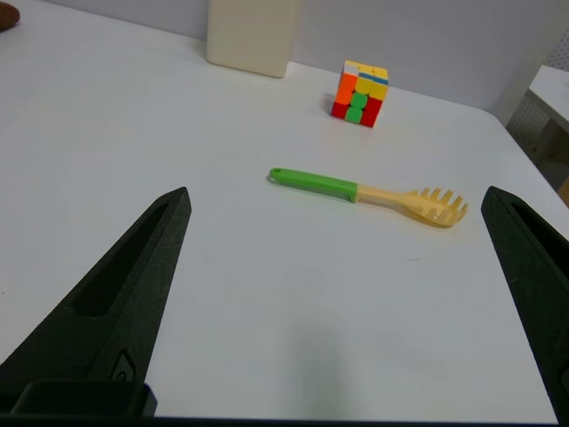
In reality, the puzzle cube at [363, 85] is 0.055 m wide.
